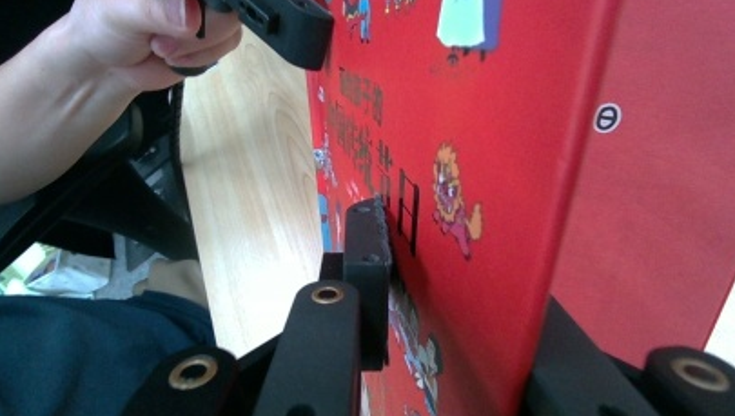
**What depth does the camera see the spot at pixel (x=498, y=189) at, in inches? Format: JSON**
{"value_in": 1.9}

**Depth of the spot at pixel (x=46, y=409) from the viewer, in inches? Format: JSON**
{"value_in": 10.4}

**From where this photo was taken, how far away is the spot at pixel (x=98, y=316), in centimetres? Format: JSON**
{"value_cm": 34.1}

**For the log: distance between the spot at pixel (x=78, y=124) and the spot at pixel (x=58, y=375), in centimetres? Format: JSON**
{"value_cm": 18.8}

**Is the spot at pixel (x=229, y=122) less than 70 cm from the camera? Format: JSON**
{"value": true}

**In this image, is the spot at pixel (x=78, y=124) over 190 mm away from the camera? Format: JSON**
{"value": true}

